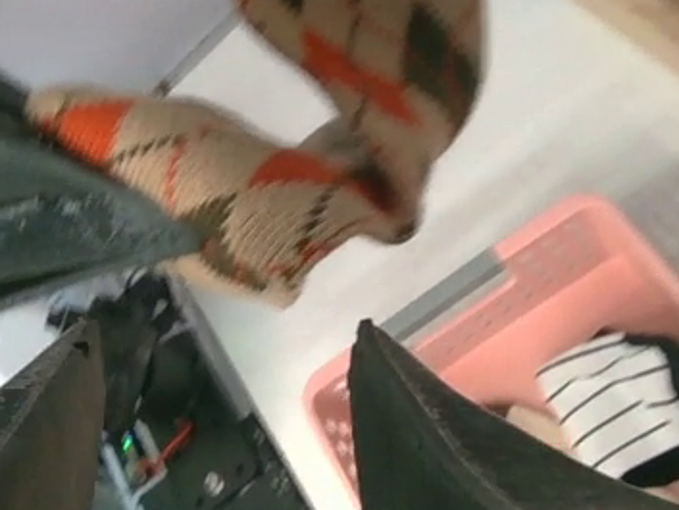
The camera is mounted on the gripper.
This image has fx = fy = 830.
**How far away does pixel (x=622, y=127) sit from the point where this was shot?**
Approx. 22.0 in.

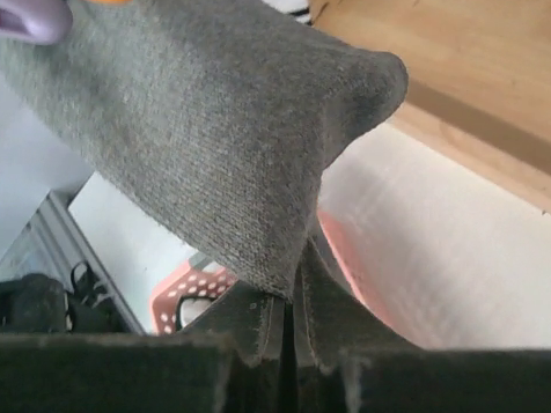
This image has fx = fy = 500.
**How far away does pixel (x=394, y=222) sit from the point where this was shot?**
Approx. 19.6 in.

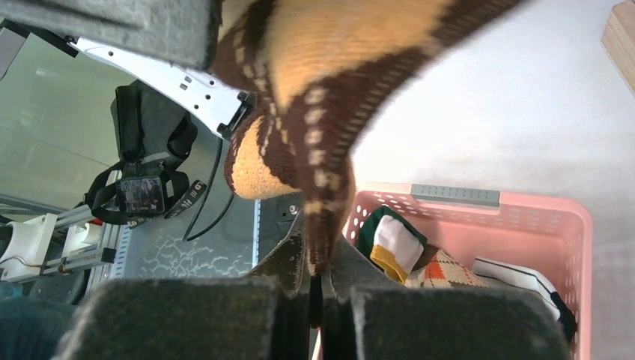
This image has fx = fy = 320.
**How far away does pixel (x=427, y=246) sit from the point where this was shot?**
Approx. 14.6 in.

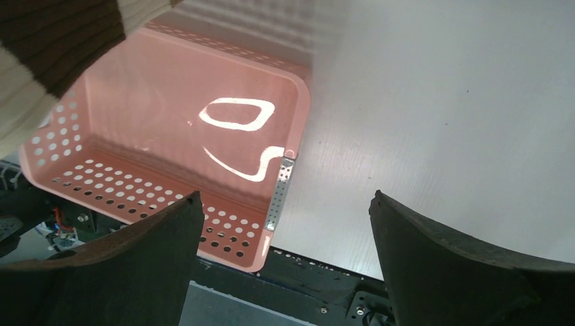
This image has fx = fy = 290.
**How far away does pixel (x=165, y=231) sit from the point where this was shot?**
Approx. 4.0 in.

